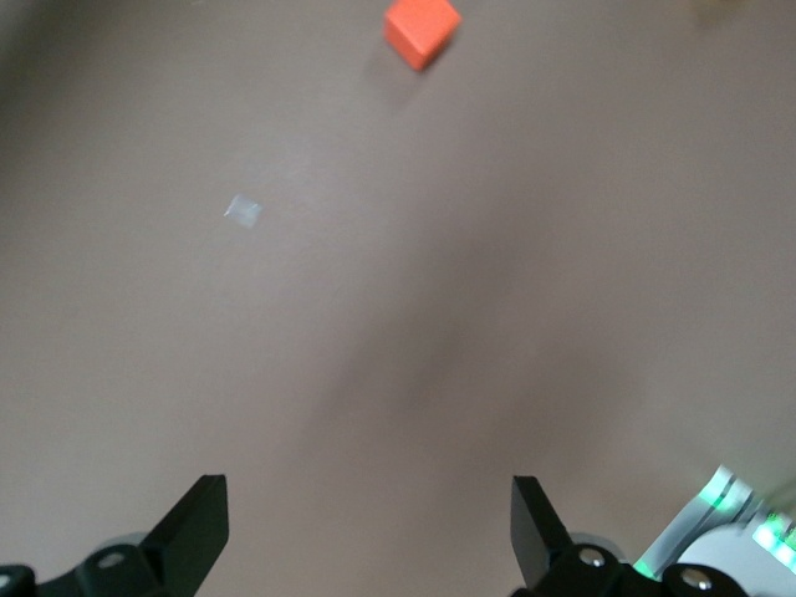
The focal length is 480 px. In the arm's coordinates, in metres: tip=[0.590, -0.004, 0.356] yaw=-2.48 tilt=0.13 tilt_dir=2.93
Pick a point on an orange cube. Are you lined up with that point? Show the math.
Orange cube: at (418, 25)
Going straight down, the gripper lands at: (363, 300)
Offset right in the picture ≈ 0.057 m
Offset up in the picture ≈ 0.256 m
Picture right, in the arm's axes = (cos(yaw), sin(yaw)) = (cos(-2.48), sin(-2.48)) = (-0.789, -0.614)
Picture up, in the arm's axes = (-sin(yaw), cos(yaw)) = (0.614, -0.789)
Move = offset right × picture right + offset up × picture up = 0.057 × (-0.789, -0.614) + 0.256 × (0.614, -0.789) = (0.112, -0.237) m
New position = tip + move = (0.590, -0.004) + (0.112, -0.237) = (0.702, -0.241) m
Distance to move = √(0.112² + (-0.237)²) = 0.262 m
Lined up (within 0.02 m)? 0.262 ≥ 0.02, so no
